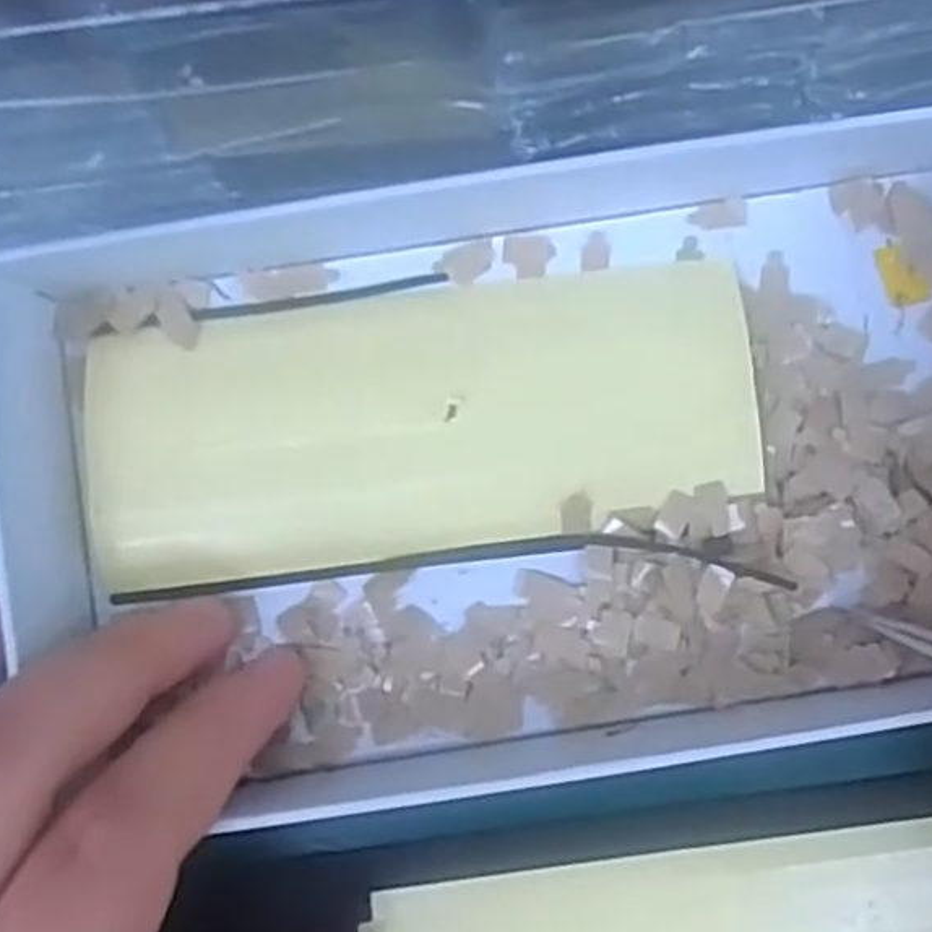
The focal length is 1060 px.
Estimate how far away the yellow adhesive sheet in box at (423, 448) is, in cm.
19.0
